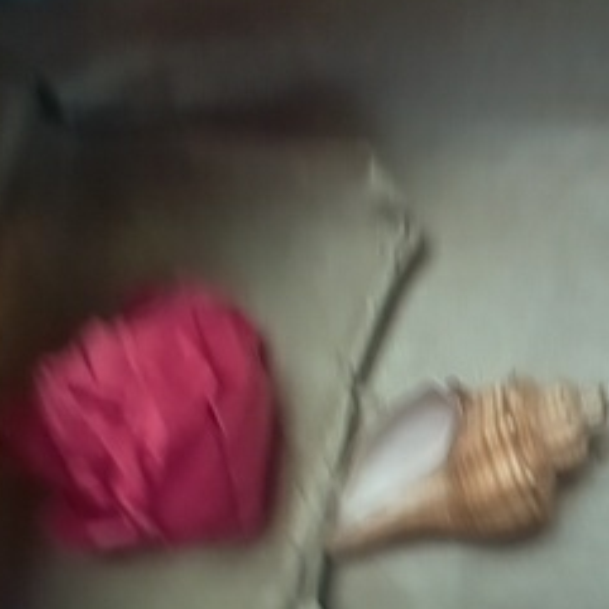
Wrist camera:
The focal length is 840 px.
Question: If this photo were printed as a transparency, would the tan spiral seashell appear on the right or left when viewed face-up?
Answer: Right.

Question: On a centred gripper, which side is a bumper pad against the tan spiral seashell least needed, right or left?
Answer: Left.

